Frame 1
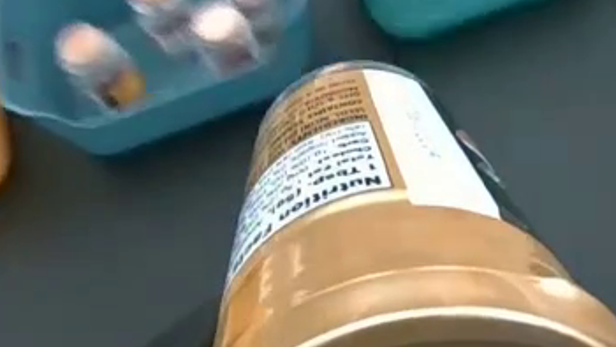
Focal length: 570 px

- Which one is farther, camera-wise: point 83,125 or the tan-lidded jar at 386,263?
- Point 83,125 is more distant.
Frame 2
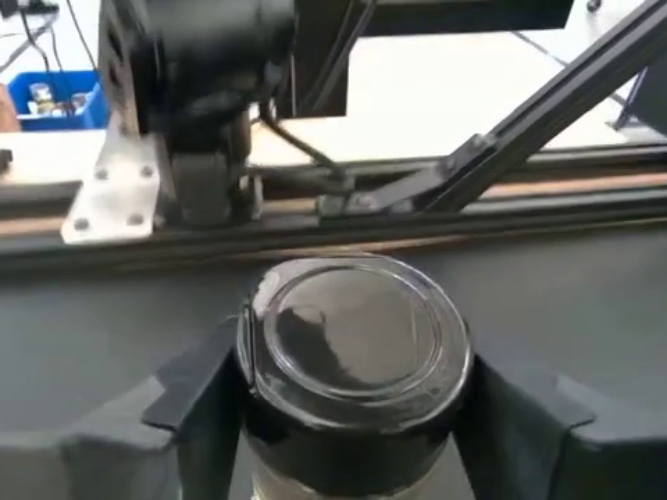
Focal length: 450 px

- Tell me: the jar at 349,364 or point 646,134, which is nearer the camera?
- Should be the jar at 349,364.
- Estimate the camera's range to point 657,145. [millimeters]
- I'd estimate 327 mm.
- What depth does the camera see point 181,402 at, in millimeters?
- Close to 61 mm.
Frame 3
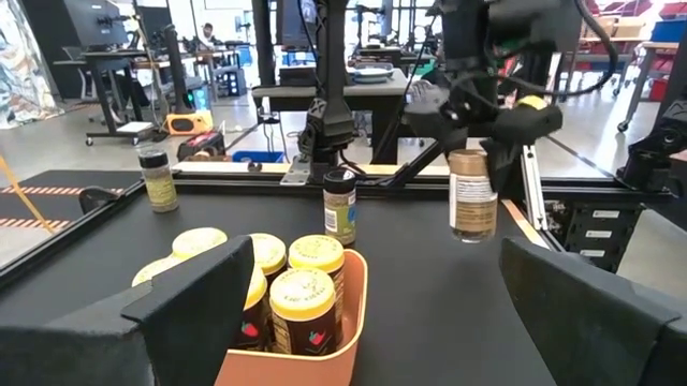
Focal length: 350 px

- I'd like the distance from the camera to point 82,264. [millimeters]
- Close to 479 mm.
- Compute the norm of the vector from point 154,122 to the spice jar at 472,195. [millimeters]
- Roughly 4593 mm in a straight line.
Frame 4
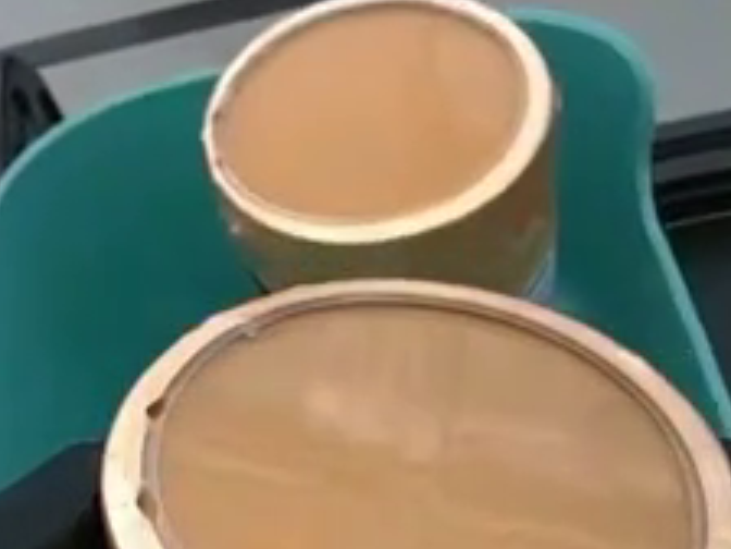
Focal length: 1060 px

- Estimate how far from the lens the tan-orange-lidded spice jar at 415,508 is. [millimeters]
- The tan-orange-lidded spice jar at 415,508 sits about 91 mm away.
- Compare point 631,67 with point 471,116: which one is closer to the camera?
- Should be point 471,116.
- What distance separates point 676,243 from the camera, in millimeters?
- Estimated at 289 mm.
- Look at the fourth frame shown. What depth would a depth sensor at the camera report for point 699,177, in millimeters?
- About 283 mm.
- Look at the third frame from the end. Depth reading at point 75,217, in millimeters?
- The camera is 249 mm from point 75,217.
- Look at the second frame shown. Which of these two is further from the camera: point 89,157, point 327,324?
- Point 89,157 is further away.
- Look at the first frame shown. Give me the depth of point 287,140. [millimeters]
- That's 110 mm.
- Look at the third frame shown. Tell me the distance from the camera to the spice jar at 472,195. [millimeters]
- Estimated at 431 mm.
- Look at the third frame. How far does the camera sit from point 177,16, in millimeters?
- Roughly 4390 mm from the viewpoint.
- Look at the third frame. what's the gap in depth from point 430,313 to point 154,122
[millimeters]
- Roughly 3796 mm farther from the camera.
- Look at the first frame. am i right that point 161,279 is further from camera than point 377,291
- Yes.
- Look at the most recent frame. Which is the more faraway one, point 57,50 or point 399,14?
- Point 57,50.
